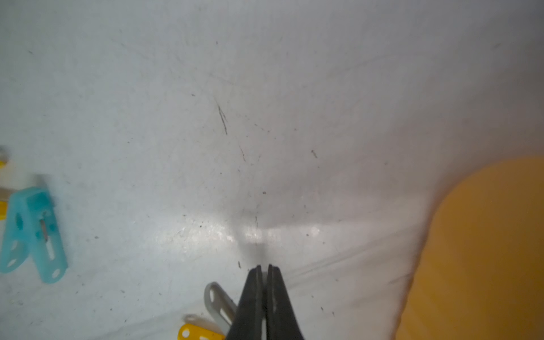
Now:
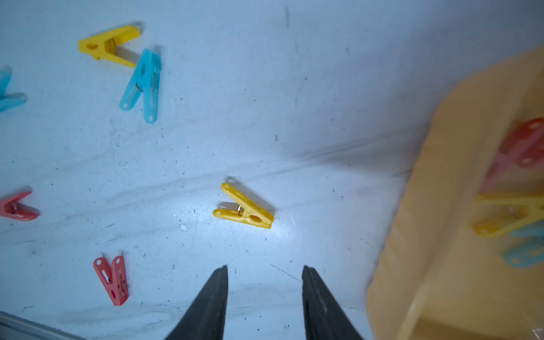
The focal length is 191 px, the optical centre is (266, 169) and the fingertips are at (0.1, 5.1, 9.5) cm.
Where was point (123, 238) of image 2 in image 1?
out of view
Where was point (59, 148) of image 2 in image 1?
out of view
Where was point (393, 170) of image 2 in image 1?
[389, 277]
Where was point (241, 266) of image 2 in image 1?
out of view
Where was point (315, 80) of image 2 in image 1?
[278, 193]
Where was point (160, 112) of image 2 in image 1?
[70, 257]
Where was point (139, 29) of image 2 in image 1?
[2, 156]
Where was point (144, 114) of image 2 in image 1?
[41, 273]
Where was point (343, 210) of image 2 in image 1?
[337, 326]
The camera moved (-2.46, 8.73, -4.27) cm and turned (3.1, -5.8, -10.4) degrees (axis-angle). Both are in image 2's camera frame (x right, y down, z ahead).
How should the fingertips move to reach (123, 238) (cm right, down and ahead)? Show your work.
Same point in image 1: out of view, so can't triangulate
Estimated depth: about 21.2 cm
Right of the camera: about -15.9 cm
Down from the camera: about 7.1 cm
Offset = (right, down, depth) - fingertips = (-15.9, 7.1, 21.2) - (0.1, 5.1, 9.5) = (-16.0, 2.0, 11.7) cm
Between the fingers? no
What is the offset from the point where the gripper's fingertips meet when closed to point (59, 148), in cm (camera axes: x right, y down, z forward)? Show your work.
Same point in image 1: out of view, so can't triangulate
Estimated depth: about 20.2 cm
Right of the camera = (x - centre x) * depth / focal length = (59 - 266) * 20.2 / 191 = -21.9 cm
Down from the camera = (y - centre y) * depth / focal length = (148 - 169) * 20.2 / 191 = -2.2 cm
Offset = (right, down, depth) - fingertips = (-21.9, -2.2, 20.2) - (0.1, 5.1, 9.5) = (-22.0, -7.3, 10.7) cm
Between the fingers? no
